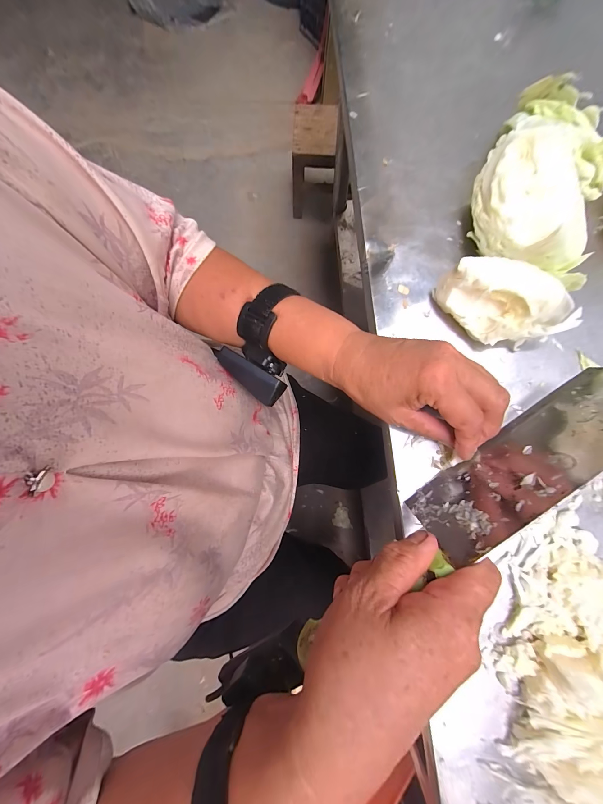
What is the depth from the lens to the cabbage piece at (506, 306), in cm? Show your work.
Edge pixels: (435, 303), (580, 308)
Real size across the view ≈ 12.1 cm
Size in the image = √((580 − 435)² + (308 − 303)²) = 145 px
Focal length ≈ 290 px
Distance = focal length × real size ÷ size in the image = 290 × 12.1 ÷ 145 = 24.2 cm
